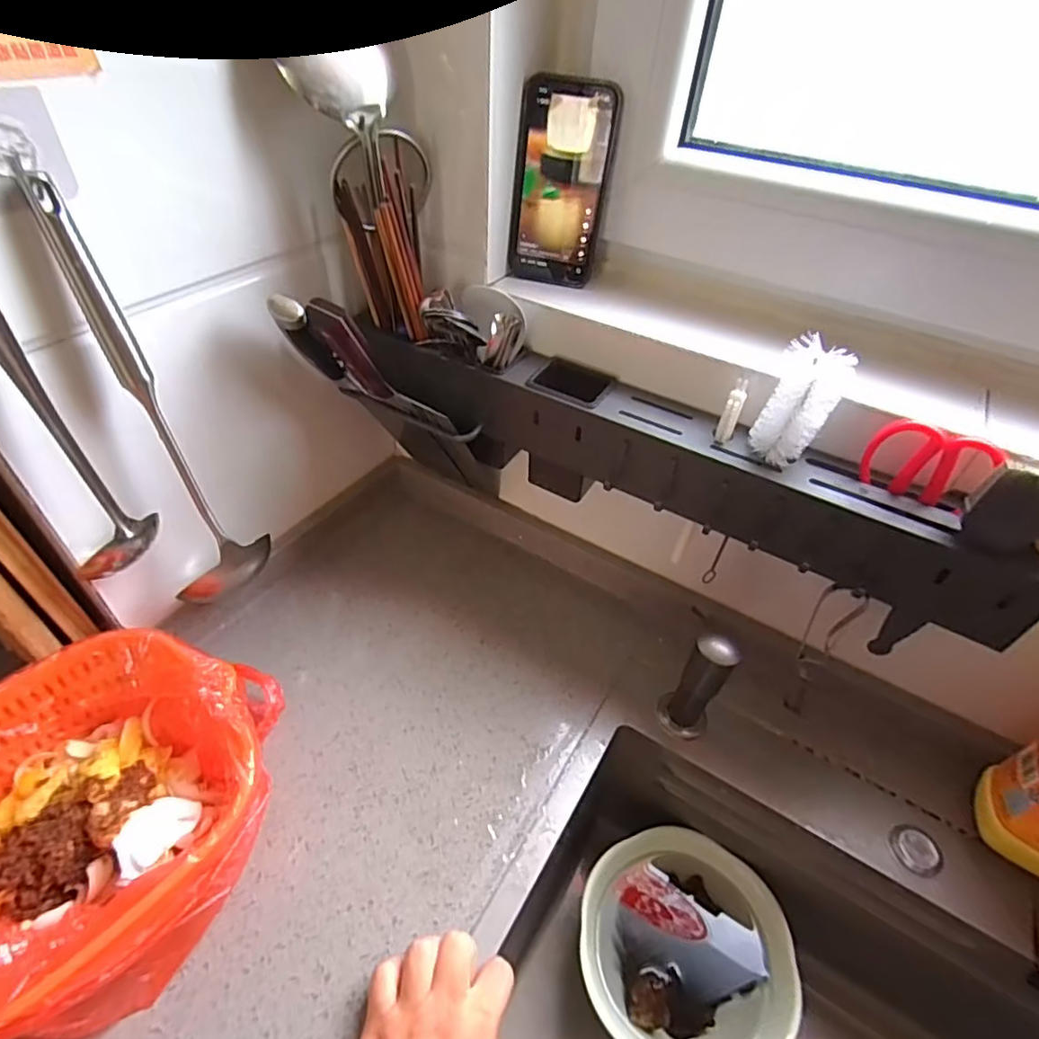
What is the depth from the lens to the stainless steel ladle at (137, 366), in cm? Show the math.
Opposite edges: (42, 171), (213, 602)
Actual size parallel to the image plane: about 34.6 cm
Size in pixels = sqrt((213 - 42)^2 + (602 - 171)^2) = 464 px
Focal length: about 580 px
Depth = focal length * actual size / size in pixels = 580 * 34.6 / 464 = 43.2 cm
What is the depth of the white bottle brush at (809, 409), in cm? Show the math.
Opposite edges: (834, 347), (770, 466)
Actual size parallel to the image plane: about 9.6 cm
Size in pixels = sqrt((834 - 770)^2 + (466 - 347)^2) = 135 px
Depth = focal length * actual size / size in pixels = 580 * 9.6 / 135 = 41.2 cm
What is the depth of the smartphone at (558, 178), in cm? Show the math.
Opposite edges: (575, 75), (550, 283)
Actual size parallel to the image plane: about 18.2 cm
Size in pixels = sqrt((575 - 550)^2 + (283 - 75)^2) = 209 px
Depth = focal length * actual size / size in pixels = 580 * 18.2 / 209 = 50.5 cm
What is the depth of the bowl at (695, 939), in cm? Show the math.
Opposite edges: (578, 932), (792, 933)
Actual size parallel to the image plane: about 19.7 cm
Size in pixels = sqrt((792 - 578)^2 + (933 - 932)^2) = 214 px
Depth = focal length * actual size / size in pixels = 580 * 19.7 / 214 = 53.4 cm
